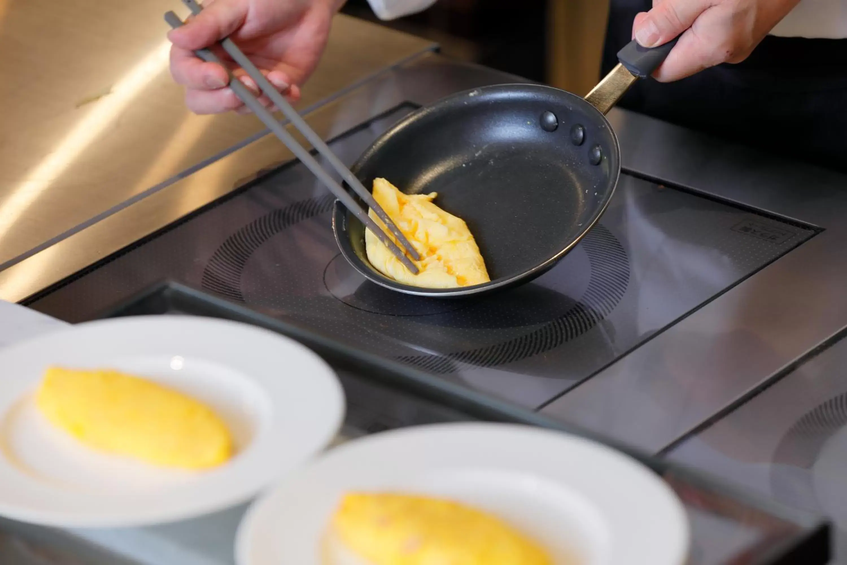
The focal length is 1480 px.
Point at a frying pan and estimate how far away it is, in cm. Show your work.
Location: (506, 170)
Edge pixels: (338, 244), (673, 43)
Size in the image = √((673 - 338)² + (244 - 43)²) = 391 px
Actual size ≈ 30.7 cm
Distance from the camera = focal length · actual size / size in the image = 1480 · 30.7 / 391 = 116.2 cm
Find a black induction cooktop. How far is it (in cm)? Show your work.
Location: (449, 336)
Edge pixels: (40, 295), (811, 236)
Size in the image = √((811 - 40)² + (295 - 236)²) = 773 px
Actual size ≈ 58.7 cm
Distance from the camera = focal length · actual size / size in the image = 1480 · 58.7 / 773 = 112.4 cm
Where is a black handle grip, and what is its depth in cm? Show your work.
Location: (644, 58)
Edge pixels: (621, 63), (676, 43)
Size in the image = √((676 - 621)² + (63 - 43)²) = 59 px
Actual size ≈ 4.4 cm
Distance from the camera = focal length · actual size / size in the image = 1480 · 4.4 / 59 = 110.4 cm
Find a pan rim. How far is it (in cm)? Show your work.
Location: (495, 283)
Edge pixels: (347, 260), (619, 151)
Size in the image = √((619 - 347)² + (260 - 151)²) = 293 px
Actual size ≈ 20.8 cm
Distance from the camera = focal length · actual size / size in the image = 1480 · 20.8 / 293 = 105.1 cm
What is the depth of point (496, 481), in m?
0.79
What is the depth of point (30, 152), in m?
1.36
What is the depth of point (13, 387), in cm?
86.8
